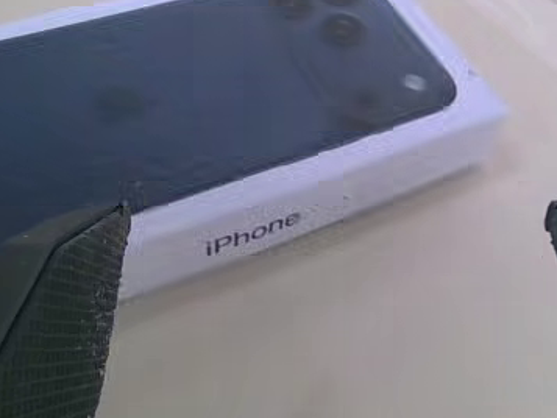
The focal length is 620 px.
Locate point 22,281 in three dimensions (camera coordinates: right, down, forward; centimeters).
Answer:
(-2.9, 0.8, 6.9)

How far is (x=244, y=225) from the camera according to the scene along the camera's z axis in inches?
6.66

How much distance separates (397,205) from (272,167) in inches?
2.00

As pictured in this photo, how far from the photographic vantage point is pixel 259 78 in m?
0.190

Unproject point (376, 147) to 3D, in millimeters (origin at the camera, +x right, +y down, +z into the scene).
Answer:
(28, -18, 177)

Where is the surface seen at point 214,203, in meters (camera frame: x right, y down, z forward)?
(-0.017, -0.002, 0.161)

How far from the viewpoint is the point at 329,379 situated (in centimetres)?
16.3

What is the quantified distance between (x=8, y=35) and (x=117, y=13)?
0.112 ft

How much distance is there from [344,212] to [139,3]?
96 mm

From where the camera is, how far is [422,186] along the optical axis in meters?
0.204

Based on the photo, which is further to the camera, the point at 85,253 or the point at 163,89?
the point at 163,89

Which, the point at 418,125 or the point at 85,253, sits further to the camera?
the point at 418,125

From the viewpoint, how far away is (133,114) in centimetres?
17.5

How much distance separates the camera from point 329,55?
0.199 metres

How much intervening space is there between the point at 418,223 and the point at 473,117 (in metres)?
0.037

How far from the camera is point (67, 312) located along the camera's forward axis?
76mm

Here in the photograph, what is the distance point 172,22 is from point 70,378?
0.147 metres

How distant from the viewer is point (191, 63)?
189 millimetres

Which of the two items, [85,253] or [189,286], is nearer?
[85,253]

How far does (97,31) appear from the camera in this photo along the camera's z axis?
19.1 cm

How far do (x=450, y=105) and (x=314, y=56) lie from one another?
0.046 metres
